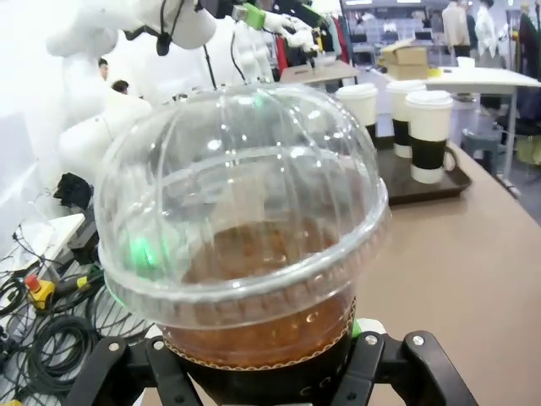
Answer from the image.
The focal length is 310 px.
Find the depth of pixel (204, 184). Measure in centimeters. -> Around 7.5 cm.
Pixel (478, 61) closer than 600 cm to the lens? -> Yes.
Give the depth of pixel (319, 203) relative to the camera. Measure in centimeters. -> Around 7.5 cm.
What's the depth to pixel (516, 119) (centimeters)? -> Around 201.0 cm.
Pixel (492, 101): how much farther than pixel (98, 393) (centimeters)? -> Around 307.7 cm.
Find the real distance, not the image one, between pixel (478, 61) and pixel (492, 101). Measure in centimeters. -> Around 57.5 cm.
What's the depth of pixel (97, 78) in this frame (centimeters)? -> Around 62.3 cm.
